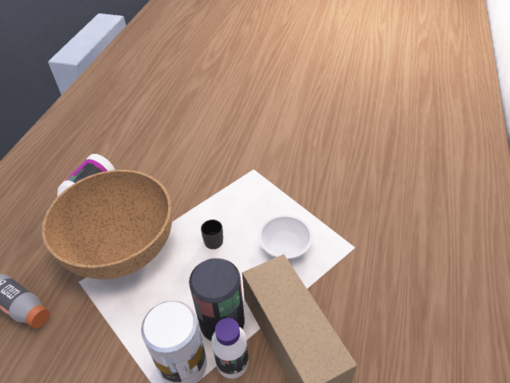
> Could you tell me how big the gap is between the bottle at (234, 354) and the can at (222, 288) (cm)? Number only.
0.6
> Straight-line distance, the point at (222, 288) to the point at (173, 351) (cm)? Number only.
9.5
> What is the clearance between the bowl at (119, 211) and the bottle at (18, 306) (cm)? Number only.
5.8
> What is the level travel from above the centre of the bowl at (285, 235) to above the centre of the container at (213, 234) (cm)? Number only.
12.0
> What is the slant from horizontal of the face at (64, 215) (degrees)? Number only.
73
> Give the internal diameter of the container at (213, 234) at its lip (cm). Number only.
3.2
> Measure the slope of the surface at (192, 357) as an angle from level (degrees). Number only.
90
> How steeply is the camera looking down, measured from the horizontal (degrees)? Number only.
47
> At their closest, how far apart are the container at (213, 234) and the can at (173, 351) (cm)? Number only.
16.0
